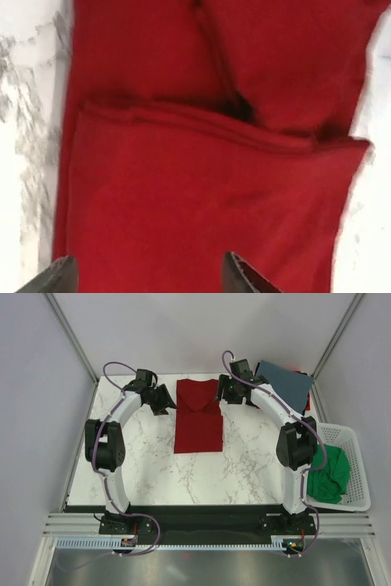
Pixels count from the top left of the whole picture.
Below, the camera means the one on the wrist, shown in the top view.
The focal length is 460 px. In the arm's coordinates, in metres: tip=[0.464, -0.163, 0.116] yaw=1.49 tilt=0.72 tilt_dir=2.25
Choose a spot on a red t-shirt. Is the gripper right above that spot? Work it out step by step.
Red t-shirt: pixel (216, 216)
Spot straight below the gripper: (48, 182)
Gap right in the picture ≈ 0.097 m
Gap up in the picture ≈ -0.038 m
Picture right, in the arm's axes = (cos(yaw), sin(yaw)) = (cos(1.49), sin(1.49)) = (0.081, 0.997)
Picture up, in the arm's axes = (-sin(yaw), cos(yaw)) = (-0.997, 0.081)
Move = gap right · picture right + gap up · picture up = 0.097 · (0.081, 0.997) + (-0.038) · (-0.997, 0.081) = (0.046, 0.094) m
Target = tip + move = (0.464, -0.163) + (0.046, 0.094) = (0.510, -0.069) m
Length of the move = √(0.046² + 0.094²) = 0.105 m
Lined up (within 0.02 m)? 0.105 ≥ 0.02, so no
